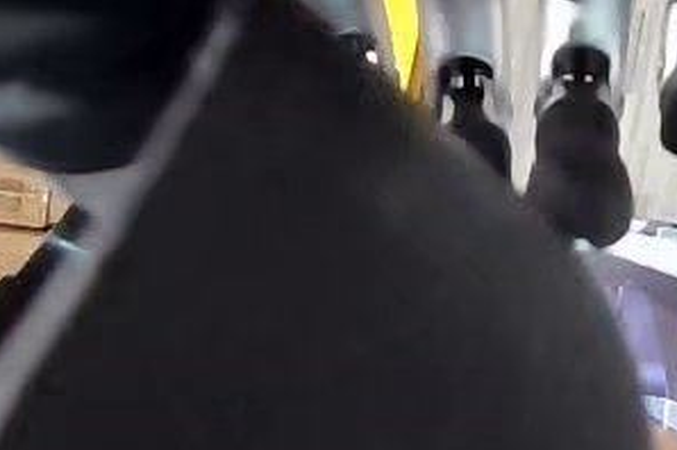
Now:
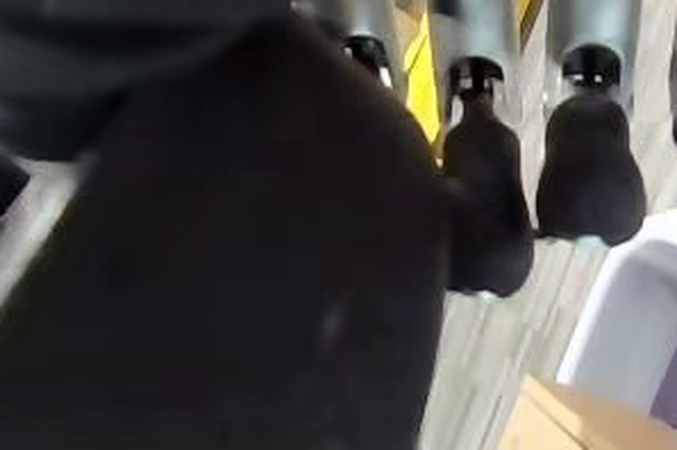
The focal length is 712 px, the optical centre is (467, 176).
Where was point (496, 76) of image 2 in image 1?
on the gripper
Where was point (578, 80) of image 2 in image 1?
on the gripper
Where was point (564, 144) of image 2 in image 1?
on the gripper
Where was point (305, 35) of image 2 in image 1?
on the gripper
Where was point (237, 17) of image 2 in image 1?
on the gripper
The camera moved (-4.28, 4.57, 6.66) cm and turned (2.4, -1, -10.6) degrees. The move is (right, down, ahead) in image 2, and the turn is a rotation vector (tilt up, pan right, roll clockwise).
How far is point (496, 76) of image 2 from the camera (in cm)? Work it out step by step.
In image 1: it moves with the camera, so can't triangulate
Estimated depth: about 13.3 cm
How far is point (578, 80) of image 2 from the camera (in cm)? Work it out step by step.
In image 1: it moves with the camera, so can't triangulate
Estimated depth: about 12.9 cm
